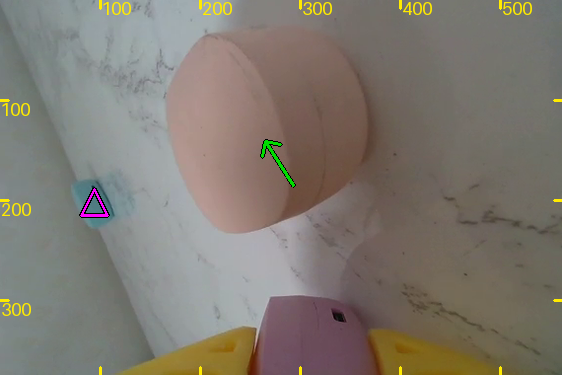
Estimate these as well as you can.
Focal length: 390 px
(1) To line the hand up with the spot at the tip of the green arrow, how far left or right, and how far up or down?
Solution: 0.8 centimetres left and 5.2 centimetres up
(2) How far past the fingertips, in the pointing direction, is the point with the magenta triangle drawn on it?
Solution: 28.8 centimetres
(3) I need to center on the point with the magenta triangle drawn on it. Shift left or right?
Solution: left
